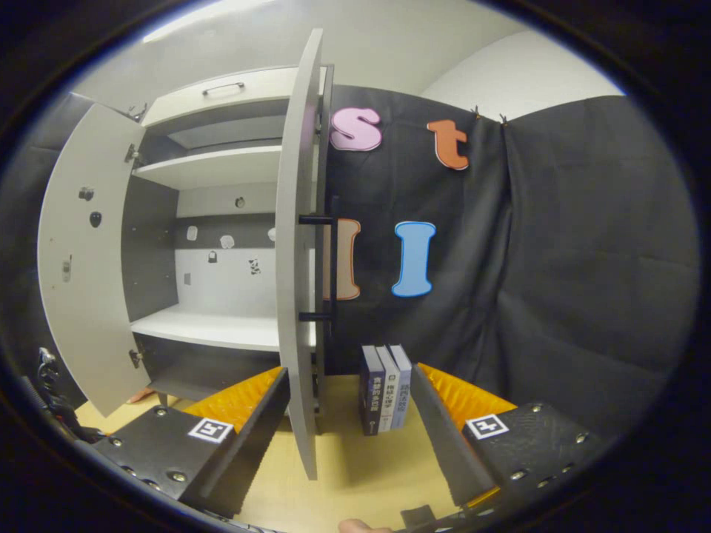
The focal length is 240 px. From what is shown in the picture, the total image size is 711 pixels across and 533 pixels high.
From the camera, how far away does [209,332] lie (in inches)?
19.85

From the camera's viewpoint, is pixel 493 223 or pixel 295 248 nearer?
pixel 295 248

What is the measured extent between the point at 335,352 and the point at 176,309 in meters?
0.607

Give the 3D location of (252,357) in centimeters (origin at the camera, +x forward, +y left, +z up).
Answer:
(66.6, 33.4, -33.7)

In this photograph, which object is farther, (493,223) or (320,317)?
(493,223)

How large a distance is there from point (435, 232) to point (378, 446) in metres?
0.844

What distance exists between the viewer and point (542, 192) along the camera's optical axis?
68.6cm

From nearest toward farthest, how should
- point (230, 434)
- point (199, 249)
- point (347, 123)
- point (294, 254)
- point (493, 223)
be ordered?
point (230, 434)
point (294, 254)
point (199, 249)
point (347, 123)
point (493, 223)

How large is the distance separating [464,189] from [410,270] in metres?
0.441

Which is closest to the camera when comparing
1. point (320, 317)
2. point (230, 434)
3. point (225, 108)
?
point (230, 434)

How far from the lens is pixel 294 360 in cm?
20.0

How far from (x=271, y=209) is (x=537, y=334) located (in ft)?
3.490

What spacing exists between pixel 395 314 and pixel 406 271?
187 mm

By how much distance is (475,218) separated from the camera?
84.6 cm

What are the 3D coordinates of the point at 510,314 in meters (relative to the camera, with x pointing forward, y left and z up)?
(0.812, -0.643, -0.218)

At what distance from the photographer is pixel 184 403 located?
0.454m

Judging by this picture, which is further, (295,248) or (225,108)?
(225,108)

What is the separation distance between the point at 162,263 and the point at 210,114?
51.9cm

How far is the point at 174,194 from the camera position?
57.2 cm

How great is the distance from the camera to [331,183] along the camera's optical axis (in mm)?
774

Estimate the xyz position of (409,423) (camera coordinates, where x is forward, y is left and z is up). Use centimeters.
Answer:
(60.3, -18.5, -58.1)

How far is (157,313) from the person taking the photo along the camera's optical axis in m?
0.530

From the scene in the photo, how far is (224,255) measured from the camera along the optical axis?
0.654 metres
